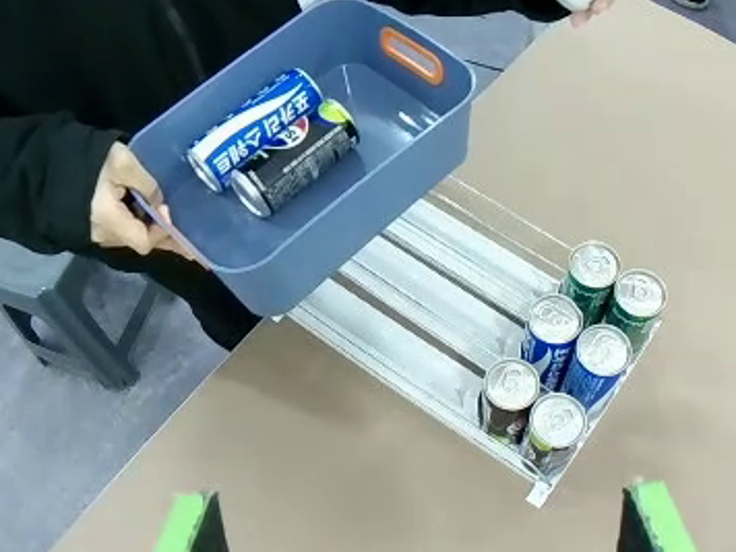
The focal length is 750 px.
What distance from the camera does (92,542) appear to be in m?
0.754

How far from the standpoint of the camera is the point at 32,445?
5.764ft

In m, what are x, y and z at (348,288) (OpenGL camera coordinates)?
(-0.023, -0.014, -0.868)

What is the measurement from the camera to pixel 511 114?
3.192 ft

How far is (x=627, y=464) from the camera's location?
738 millimetres

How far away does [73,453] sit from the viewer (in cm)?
174.3

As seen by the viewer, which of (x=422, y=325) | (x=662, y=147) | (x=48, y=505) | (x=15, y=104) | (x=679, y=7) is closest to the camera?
(x=15, y=104)

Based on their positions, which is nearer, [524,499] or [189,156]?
[189,156]

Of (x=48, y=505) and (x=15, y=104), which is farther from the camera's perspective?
(x=48, y=505)

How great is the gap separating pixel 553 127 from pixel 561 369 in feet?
1.256

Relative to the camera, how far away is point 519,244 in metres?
0.873

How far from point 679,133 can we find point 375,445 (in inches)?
22.74

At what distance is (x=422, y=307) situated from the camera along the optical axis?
2.768 ft

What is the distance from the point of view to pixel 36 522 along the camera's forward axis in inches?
65.23

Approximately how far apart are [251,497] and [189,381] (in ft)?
3.595

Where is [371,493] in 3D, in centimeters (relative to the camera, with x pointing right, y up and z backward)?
(0.1, -22.6, -75.4)

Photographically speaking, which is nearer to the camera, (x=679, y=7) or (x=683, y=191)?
(x=683, y=191)

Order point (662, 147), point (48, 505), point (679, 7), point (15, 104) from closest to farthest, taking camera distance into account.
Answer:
point (15, 104), point (662, 147), point (48, 505), point (679, 7)

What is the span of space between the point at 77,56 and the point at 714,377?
2.457ft

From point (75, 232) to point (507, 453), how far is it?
0.473m

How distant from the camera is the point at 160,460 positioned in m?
0.794

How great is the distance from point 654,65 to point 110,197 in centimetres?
78.4

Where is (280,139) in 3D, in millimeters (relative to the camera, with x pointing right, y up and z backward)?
(-82, 126, -681)
